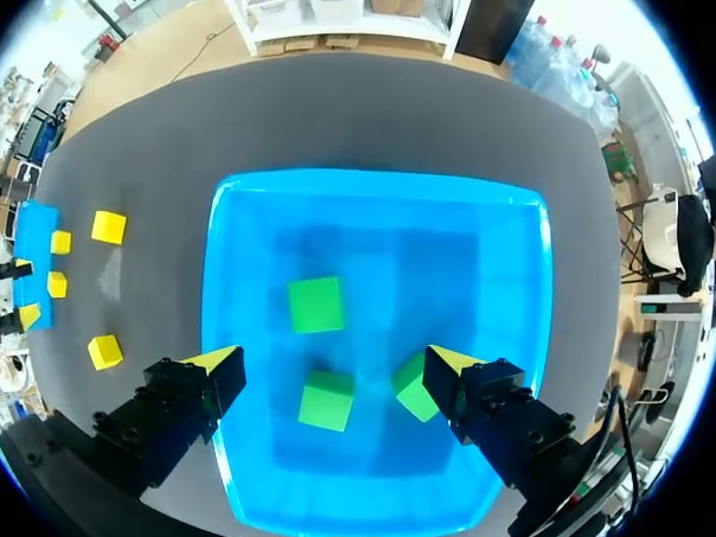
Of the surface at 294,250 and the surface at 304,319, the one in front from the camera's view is the surface at 304,319.
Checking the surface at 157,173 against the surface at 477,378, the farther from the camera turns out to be the surface at 157,173.
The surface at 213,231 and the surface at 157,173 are 0.172 m apart.
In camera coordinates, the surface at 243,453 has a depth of 0.123 m.
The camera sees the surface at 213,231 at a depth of 0.106 m.
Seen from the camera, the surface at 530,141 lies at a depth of 0.175 m.
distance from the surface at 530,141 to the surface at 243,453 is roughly 0.350 m
